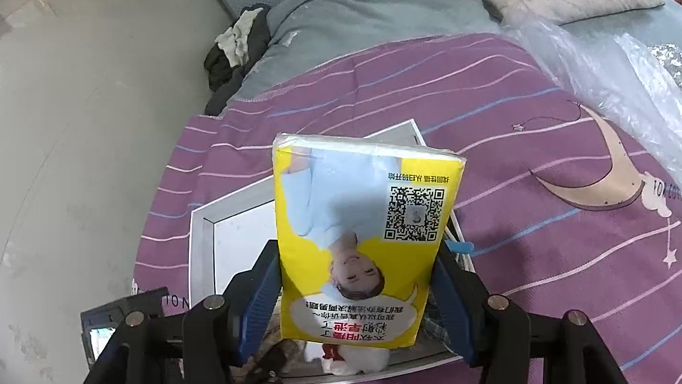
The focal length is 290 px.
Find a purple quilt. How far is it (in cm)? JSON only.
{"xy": [556, 248], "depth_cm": 16.9}
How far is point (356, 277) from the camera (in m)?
0.104
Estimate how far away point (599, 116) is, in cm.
19.8
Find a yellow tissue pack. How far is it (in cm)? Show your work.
Position in the image: (362, 212)
Opposite edges: (277, 235), (437, 248)
Span in pixels = sqrt((437 - 277)^2 + (248 - 235)^2) = 161 px
Actual span ≈ 5.9 cm
Depth = focal length * actual span / span in pixels = 290 * 5.9 / 161 = 10.6 cm
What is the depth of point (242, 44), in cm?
71.7
